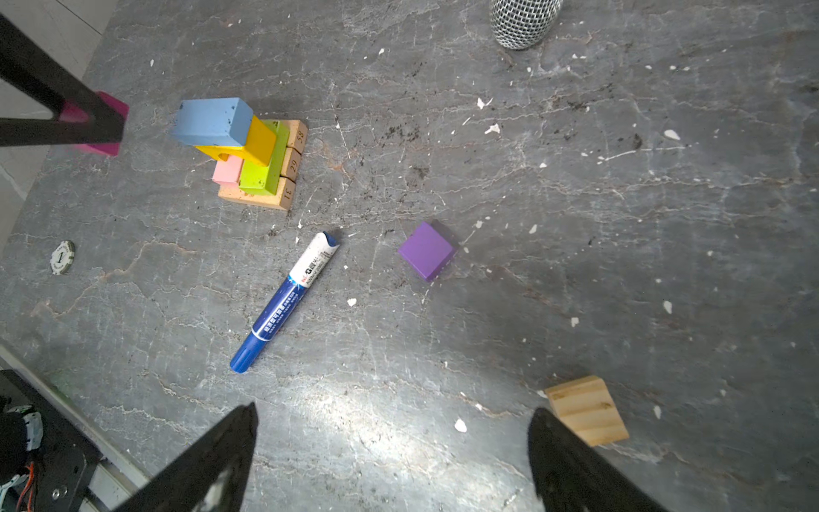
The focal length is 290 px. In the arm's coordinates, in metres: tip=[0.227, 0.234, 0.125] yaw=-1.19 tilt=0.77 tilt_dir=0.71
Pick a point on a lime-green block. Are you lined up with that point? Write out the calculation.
Lime-green block: at (260, 176)
Spot straight below the gripper: (439, 374)
Gap right in the image ≈ -0.140 m
Gap up in the image ≈ 0.149 m
Image right, in the arm's axes = (cos(yaw), sin(yaw)) = (cos(-1.19), sin(-1.19)) = (0.372, -0.928)
Image up, in the arm's axes = (-sin(yaw), cos(yaw)) = (0.928, 0.372)
Move = gap right × image right + gap up × image up = -0.140 × (0.372, -0.928) + 0.149 × (0.928, 0.372) = (0.086, 0.185) m
Target = tip + move = (0.227, 0.234) + (0.086, 0.185) = (0.313, 0.419) m
Distance to move = √(0.086² + 0.185²) = 0.204 m
Lined up (within 0.02 m)? 0.204 ≥ 0.02, so no
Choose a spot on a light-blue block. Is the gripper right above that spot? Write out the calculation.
Light-blue block: at (211, 121)
Spot straight below the gripper: (439, 374)
Gap right in the image ≈ -0.146 m
Gap up in the image ≈ 0.167 m
Image right, in the arm's axes = (cos(yaw), sin(yaw)) = (cos(-1.19), sin(-1.19)) = (0.372, -0.928)
Image up, in the arm's axes = (-sin(yaw), cos(yaw)) = (0.928, 0.372)
Move = gap right × image right + gap up × image up = -0.146 × (0.372, -0.928) + 0.167 × (0.928, 0.372) = (0.101, 0.198) m
Target = tip + move = (0.227, 0.234) + (0.101, 0.198) = (0.328, 0.432) m
Distance to move = √(0.101² + 0.198²) = 0.222 m
Lined up (within 0.02 m)? 0.222 ≥ 0.02, so no
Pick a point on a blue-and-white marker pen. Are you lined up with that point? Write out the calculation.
Blue-and-white marker pen: at (322, 248)
Spot straight below the gripper: (439, 374)
Gap right in the image ≈ -0.084 m
Gap up in the image ≈ 0.088 m
Image right, in the arm's axes = (cos(yaw), sin(yaw)) = (cos(-1.19), sin(-1.19)) = (0.372, -0.928)
Image up, in the arm's axes = (-sin(yaw), cos(yaw)) = (0.928, 0.372)
Move = gap right × image right + gap up × image up = -0.084 × (0.372, -0.928) + 0.088 × (0.928, 0.372) = (0.050, 0.111) m
Target = tip + move = (0.227, 0.234) + (0.050, 0.111) = (0.277, 0.345) m
Distance to move = √(0.050² + 0.111²) = 0.122 m
Lined up (within 0.02 m)? 0.122 ≥ 0.02, so no
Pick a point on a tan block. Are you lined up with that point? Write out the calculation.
Tan block: at (584, 408)
Spot straight below the gripper: (439, 374)
Gap right in the image ≈ 0.084 m
Gap up in the image ≈ -0.014 m
Image right, in the arm's axes = (cos(yaw), sin(yaw)) = (cos(-1.19), sin(-1.19)) = (0.372, -0.928)
Image up, in the arm's axes = (-sin(yaw), cos(yaw)) = (0.928, 0.372)
Move = gap right × image right + gap up × image up = 0.084 × (0.372, -0.928) + (-0.014) × (0.928, 0.372) = (0.018, -0.083) m
Target = tip + move = (0.227, 0.234) + (0.018, -0.083) = (0.245, 0.151) m
Distance to move = √(0.018² + (-0.083)²) = 0.085 m
Lined up (within 0.02 m)? 0.085 ≥ 0.02, so no
